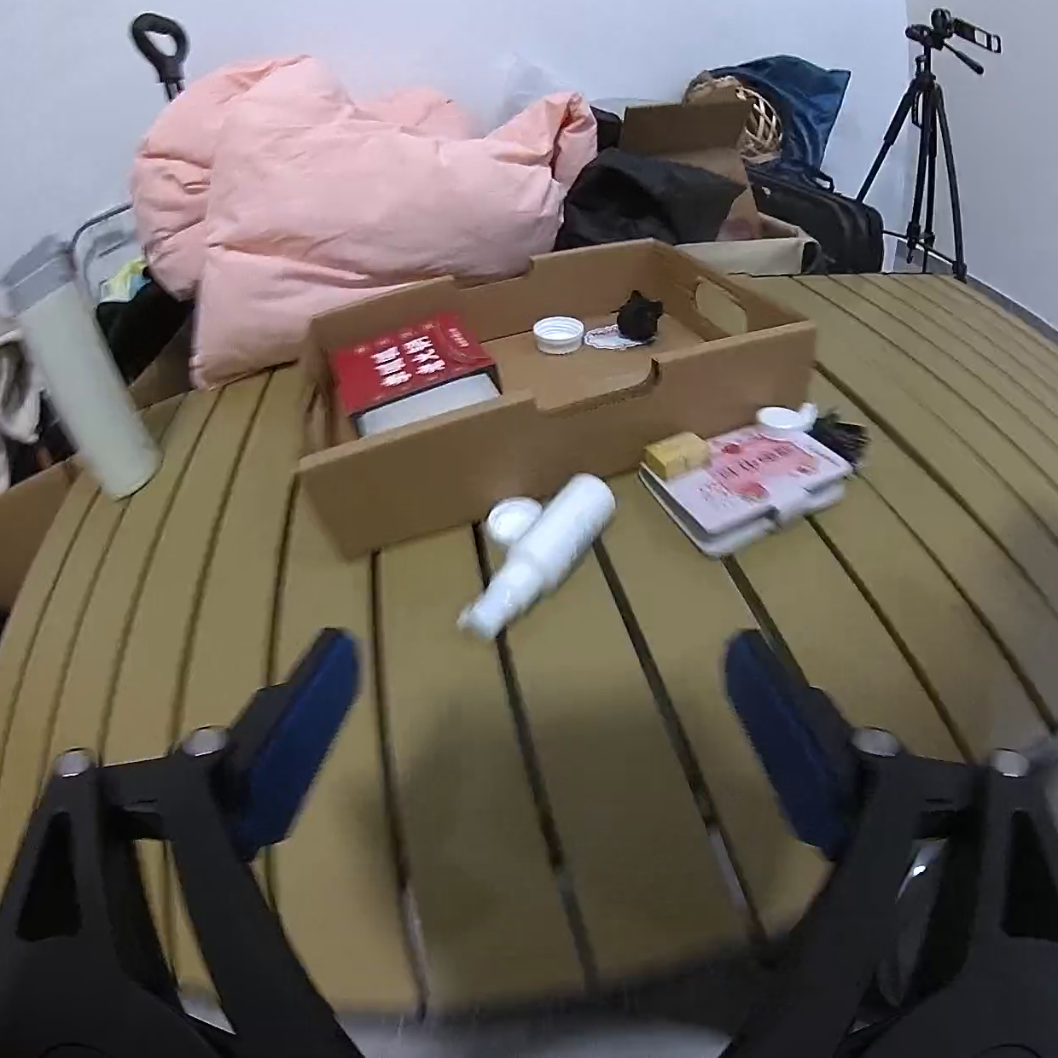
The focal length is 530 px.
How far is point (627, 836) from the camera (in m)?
0.161
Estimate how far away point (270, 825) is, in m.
0.066
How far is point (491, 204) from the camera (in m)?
0.437
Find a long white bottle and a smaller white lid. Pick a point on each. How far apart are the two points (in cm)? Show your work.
Long white bottle: pixel (578, 513), depth ≈ 25.1 cm
Smaller white lid: pixel (512, 516), depth ≈ 27.4 cm
Difference in the image plane ≈ 3.3 cm
Depth difference = 27.4 − 25.1 = 2.3 cm
Total distance = √(difference in the image plane² + depth difference²) = √(3.3² + 2.3²) = 4.0 cm
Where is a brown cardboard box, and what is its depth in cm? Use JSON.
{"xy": [584, 412], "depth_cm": 26.5}
